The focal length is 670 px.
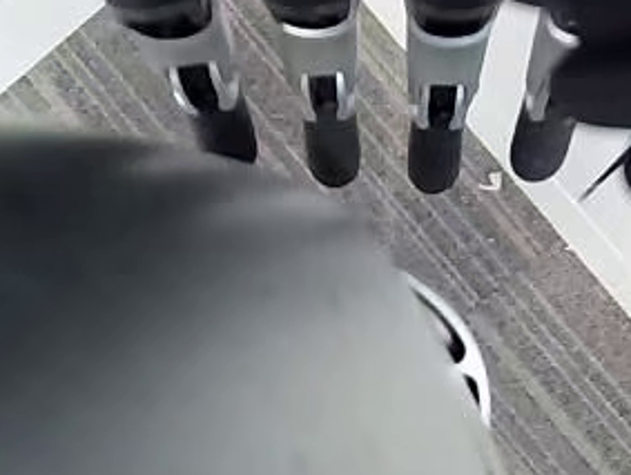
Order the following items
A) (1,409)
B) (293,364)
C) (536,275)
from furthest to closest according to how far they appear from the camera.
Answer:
(536,275) → (293,364) → (1,409)

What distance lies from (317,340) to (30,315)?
0.138 ft

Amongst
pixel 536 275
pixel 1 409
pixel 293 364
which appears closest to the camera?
pixel 1 409

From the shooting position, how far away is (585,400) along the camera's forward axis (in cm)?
57.9

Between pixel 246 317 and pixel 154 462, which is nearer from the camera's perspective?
pixel 154 462

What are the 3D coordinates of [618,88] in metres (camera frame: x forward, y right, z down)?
(0.060, 0.029, -0.014)

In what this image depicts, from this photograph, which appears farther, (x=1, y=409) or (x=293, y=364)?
(x=293, y=364)

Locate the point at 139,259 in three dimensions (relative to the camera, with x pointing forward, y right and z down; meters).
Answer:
(0.092, -0.022, 0.003)

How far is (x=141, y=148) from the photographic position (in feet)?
0.430

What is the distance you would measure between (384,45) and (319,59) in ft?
1.590

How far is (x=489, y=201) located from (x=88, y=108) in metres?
0.392

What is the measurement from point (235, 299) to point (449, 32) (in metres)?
0.081

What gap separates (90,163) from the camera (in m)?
0.112

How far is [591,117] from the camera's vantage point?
0.223 ft

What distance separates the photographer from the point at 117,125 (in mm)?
685

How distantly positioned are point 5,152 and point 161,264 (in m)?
0.029

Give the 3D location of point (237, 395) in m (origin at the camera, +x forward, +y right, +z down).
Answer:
(0.079, -0.008, 0.018)

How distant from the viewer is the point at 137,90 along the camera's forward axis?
0.684 meters

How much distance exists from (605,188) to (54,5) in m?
0.502

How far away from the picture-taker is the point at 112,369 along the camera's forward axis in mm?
68

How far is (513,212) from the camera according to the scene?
22.70 inches

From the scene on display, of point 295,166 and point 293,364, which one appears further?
point 295,166

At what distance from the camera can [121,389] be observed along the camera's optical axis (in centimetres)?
6.5
